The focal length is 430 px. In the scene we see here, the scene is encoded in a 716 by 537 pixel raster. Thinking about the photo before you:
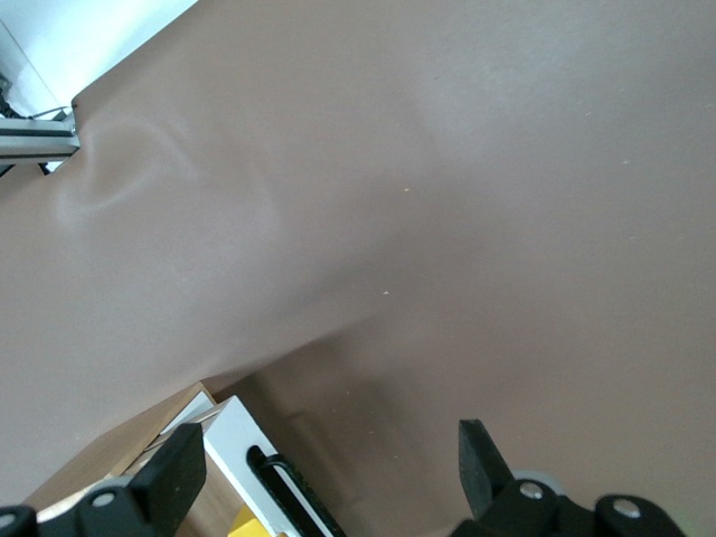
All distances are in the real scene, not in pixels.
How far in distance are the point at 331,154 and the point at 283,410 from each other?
38.4 cm

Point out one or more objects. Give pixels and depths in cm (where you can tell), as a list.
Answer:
- handle (294, 497): 49.3 cm
- block (241, 524)

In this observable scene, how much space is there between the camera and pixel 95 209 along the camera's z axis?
2.027ft

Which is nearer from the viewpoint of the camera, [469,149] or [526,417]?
[469,149]

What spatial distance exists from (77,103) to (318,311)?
16.84 inches

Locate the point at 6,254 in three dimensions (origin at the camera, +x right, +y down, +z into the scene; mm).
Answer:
(-554, -25, 670)

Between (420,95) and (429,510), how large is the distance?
59.6 cm

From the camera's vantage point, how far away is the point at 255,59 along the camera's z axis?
1.698 feet

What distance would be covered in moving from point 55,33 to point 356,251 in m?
0.475

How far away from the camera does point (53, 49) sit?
55.5 centimetres

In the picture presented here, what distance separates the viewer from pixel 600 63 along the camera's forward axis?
1.488 ft

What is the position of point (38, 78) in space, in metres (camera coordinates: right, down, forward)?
(-0.427, -0.253, 0.568)

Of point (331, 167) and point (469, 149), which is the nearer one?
point (469, 149)

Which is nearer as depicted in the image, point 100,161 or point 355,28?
point 355,28

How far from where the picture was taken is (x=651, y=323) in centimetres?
52.1

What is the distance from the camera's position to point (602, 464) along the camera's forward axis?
0.586 metres

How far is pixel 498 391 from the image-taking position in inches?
22.97

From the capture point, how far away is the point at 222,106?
54.2cm
